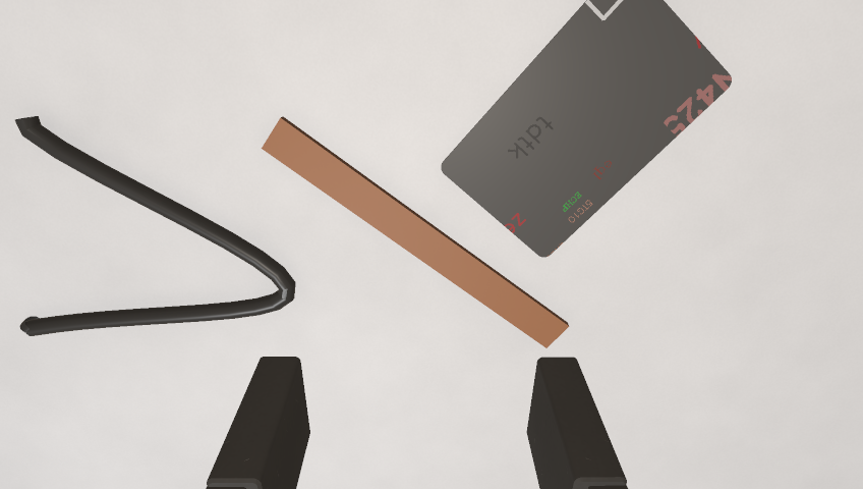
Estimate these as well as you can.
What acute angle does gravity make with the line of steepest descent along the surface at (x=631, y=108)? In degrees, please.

90

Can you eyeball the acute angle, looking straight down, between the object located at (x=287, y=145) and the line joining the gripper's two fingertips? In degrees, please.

36

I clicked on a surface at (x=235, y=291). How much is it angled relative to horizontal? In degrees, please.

0

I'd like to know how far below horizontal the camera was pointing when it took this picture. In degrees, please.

67

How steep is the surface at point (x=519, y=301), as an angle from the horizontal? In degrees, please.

0

